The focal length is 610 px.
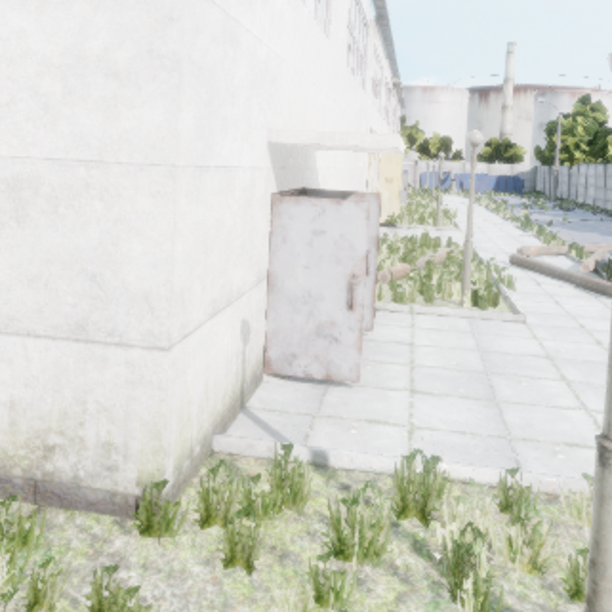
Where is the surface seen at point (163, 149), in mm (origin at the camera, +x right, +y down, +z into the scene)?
(-1026, -1134, 4260)

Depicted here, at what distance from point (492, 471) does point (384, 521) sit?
1.49 m

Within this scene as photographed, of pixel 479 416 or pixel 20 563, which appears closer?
pixel 20 563

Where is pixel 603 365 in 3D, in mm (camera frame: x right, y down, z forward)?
(4289, 779, 9026)

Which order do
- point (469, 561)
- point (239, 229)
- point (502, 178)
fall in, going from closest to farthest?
point (469, 561) < point (239, 229) < point (502, 178)

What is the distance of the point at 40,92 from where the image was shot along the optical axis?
4326 millimetres

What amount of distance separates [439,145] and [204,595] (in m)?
78.2

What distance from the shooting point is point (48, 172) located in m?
4.45

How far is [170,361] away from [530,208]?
4532 cm

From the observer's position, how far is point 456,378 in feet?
26.9

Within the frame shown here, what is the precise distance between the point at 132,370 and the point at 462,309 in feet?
25.8

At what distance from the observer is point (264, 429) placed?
6.47 metres

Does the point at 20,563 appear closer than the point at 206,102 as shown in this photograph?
Yes

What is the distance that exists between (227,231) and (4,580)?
3.00 metres

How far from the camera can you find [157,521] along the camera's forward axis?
185 inches

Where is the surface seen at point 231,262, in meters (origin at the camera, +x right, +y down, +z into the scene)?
(-0.71, -0.46, 5.91)

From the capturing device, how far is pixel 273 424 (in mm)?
6610

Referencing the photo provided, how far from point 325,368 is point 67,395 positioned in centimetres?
344

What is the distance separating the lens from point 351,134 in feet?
21.3

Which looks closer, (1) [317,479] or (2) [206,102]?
(2) [206,102]

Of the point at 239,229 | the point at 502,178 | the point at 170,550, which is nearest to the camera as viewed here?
the point at 170,550

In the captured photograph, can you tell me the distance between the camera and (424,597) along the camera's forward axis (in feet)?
14.0

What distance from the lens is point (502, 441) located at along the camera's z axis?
6466 millimetres
